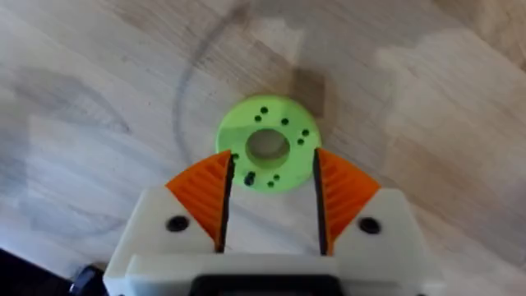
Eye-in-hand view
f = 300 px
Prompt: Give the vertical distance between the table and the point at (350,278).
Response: about 17.8 centimetres

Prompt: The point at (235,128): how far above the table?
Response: about 1.9 centimetres

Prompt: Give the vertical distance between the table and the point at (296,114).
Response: about 1.9 centimetres

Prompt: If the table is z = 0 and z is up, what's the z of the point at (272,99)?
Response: about 1.7 centimetres

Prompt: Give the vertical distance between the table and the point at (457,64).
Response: about 0.0 centimetres

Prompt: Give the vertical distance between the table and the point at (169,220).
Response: about 15.4 centimetres

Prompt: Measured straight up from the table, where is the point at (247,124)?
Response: about 1.9 centimetres

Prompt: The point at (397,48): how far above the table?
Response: about 0.0 centimetres

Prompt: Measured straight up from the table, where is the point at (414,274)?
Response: about 17.4 centimetres

